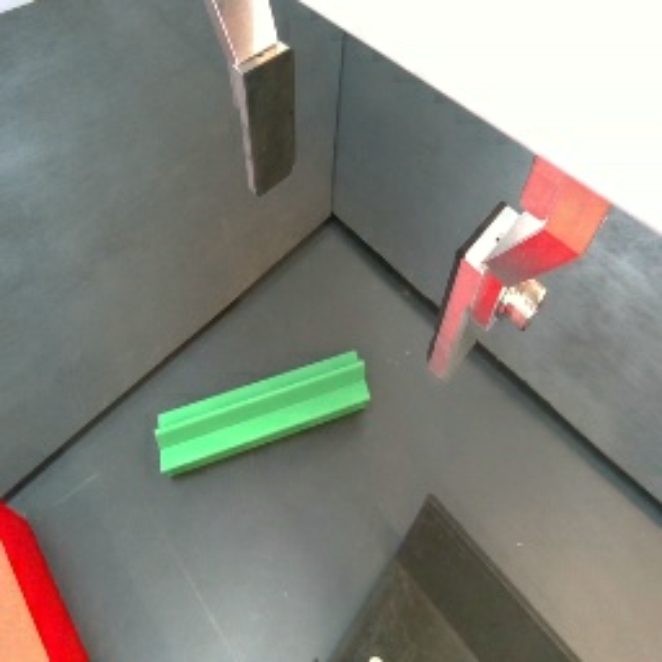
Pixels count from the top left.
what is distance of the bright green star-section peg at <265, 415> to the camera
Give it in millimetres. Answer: 289
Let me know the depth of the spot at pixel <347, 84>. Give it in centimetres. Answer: 40
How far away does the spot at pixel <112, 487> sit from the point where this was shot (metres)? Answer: 0.29
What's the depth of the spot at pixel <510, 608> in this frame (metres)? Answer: 0.22
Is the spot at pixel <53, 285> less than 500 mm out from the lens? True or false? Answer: True.
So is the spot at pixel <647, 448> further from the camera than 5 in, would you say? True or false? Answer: True.
